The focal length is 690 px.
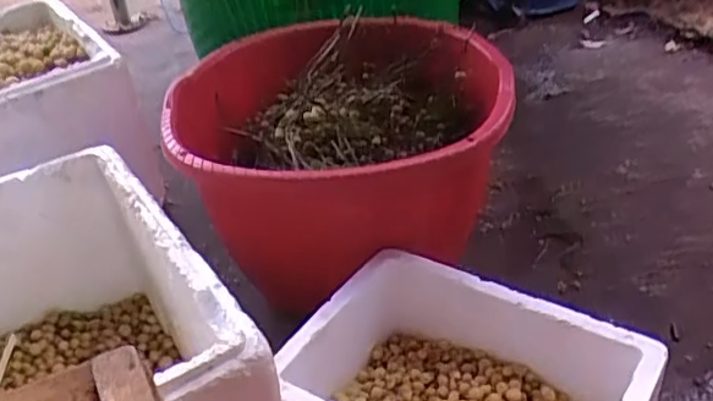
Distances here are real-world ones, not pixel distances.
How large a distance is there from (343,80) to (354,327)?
48.4 cm

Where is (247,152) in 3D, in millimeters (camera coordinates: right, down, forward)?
(-160, -71, 1025)

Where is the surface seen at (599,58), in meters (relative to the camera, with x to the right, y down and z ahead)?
(0.637, -0.373, 1.815)

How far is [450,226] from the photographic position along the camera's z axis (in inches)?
41.98

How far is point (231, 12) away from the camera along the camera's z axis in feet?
4.642

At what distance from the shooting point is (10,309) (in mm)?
945

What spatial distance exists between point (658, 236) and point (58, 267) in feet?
3.008

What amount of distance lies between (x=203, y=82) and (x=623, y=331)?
2.105 ft

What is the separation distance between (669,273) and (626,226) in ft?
0.387

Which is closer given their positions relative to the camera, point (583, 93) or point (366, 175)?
point (366, 175)

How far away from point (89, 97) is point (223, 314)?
67.6cm

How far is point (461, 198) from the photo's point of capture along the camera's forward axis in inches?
38.70

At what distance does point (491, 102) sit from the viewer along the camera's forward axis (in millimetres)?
1206

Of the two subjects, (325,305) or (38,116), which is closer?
(325,305)

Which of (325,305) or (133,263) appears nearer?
(325,305)

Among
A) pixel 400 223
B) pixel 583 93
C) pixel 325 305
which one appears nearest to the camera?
pixel 325 305

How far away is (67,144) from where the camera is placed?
1.197 meters

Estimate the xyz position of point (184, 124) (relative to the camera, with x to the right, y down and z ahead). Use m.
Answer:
(-0.268, -0.119, 1.083)

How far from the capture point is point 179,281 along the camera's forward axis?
675 mm

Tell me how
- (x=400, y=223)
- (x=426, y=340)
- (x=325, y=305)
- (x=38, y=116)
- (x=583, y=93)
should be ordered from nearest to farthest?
(x=325, y=305)
(x=426, y=340)
(x=400, y=223)
(x=38, y=116)
(x=583, y=93)

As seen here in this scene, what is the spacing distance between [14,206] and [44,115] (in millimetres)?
319

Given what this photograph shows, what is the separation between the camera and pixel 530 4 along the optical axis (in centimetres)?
235.0

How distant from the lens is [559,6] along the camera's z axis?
2267mm
